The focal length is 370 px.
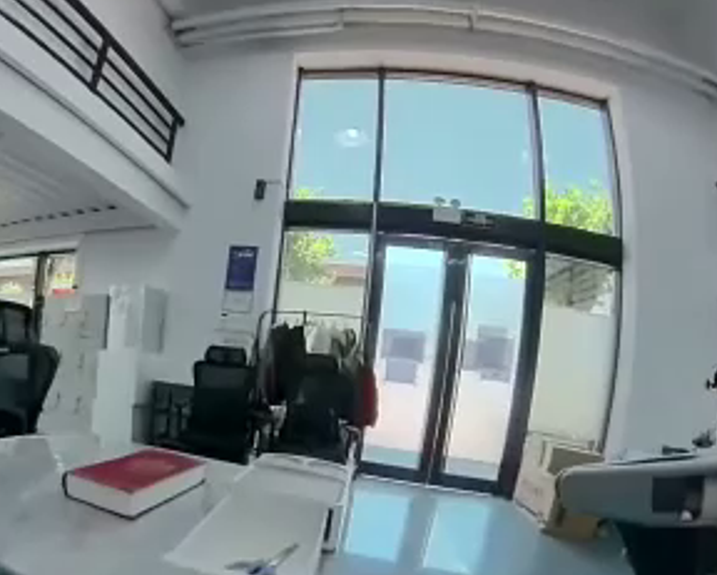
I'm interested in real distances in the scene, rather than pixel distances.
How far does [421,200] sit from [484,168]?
2.613ft

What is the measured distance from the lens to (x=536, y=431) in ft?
11.93

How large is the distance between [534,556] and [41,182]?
17.347 feet

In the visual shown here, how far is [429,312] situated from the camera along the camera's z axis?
12.807 feet

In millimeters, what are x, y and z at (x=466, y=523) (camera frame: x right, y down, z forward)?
(935, 1741, 2573)

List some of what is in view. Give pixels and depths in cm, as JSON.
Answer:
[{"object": "scissors", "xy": [265, 563], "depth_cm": 39.7}]

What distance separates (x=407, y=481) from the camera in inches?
135.86

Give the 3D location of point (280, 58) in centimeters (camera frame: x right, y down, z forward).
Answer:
(-76.5, -271.1, 432.2)

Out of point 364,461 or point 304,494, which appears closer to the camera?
point 304,494

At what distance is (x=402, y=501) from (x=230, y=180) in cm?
354.4

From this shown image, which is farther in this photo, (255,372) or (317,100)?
(317,100)

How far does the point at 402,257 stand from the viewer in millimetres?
4030

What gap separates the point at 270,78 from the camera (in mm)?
4242

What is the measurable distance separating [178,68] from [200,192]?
1700 mm

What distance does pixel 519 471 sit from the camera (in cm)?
344.1

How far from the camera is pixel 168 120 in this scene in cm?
386.4

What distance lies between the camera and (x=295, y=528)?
0.52 m
